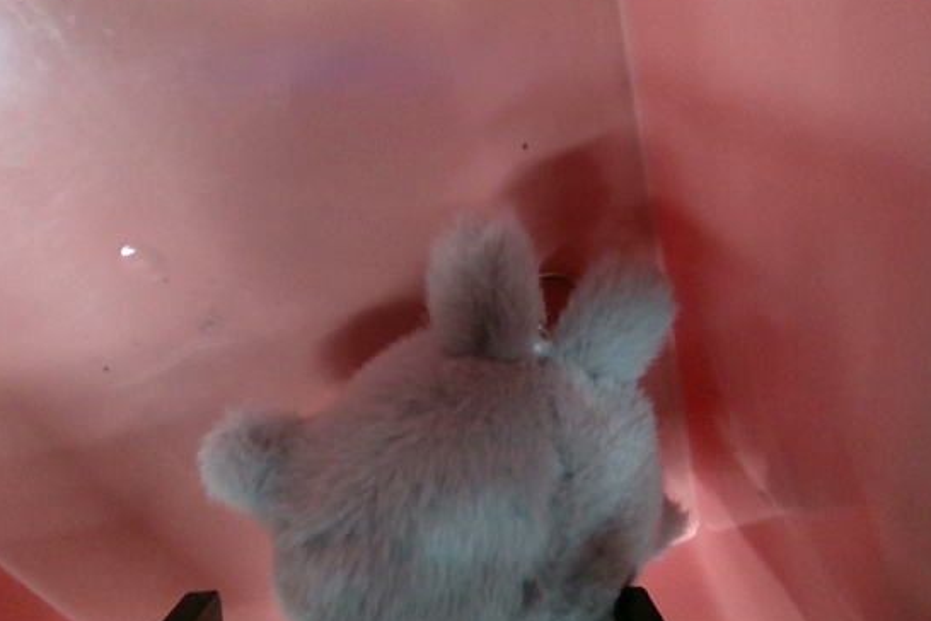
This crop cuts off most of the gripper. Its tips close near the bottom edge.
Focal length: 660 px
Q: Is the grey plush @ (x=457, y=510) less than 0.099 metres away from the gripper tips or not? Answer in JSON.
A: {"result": true}
